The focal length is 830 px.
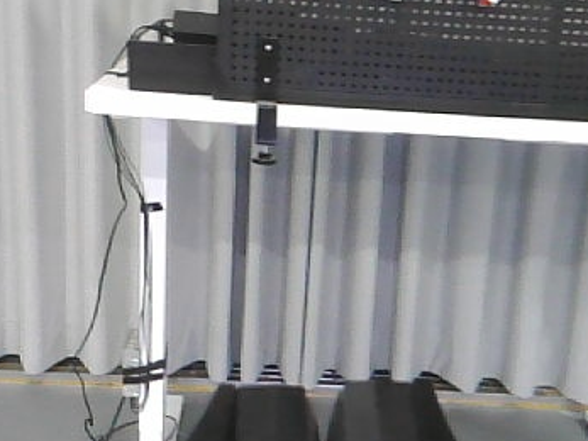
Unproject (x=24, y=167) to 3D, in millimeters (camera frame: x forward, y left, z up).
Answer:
(1913, 605, 120)

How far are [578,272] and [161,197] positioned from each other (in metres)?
1.10

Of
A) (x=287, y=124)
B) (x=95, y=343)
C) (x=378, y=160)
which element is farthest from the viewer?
(x=95, y=343)

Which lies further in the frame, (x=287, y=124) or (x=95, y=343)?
(x=95, y=343)

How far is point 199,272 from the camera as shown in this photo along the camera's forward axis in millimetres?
2019

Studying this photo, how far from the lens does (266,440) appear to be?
0.10m

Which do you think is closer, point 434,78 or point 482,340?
point 434,78

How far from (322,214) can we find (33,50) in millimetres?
735

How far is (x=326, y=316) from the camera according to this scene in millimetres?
2040

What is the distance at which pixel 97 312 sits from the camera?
2.03m

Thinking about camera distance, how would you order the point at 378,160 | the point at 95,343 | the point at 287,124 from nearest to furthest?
the point at 287,124, the point at 378,160, the point at 95,343

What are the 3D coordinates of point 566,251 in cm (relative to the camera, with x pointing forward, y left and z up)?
(201.6, -66.5, -7.7)

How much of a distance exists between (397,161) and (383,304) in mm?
365

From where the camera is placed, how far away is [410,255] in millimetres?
1974

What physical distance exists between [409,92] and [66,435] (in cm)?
111.3

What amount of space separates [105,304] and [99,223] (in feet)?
0.68

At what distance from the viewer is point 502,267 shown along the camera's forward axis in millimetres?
2031

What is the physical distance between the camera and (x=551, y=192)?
6.387 feet

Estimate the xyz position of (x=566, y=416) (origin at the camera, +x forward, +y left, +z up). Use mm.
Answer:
(2048, -675, -485)

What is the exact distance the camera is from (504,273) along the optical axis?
2.04 m

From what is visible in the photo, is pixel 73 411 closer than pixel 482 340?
Yes

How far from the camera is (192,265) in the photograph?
6.597 feet

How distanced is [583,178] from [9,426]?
4.668 feet
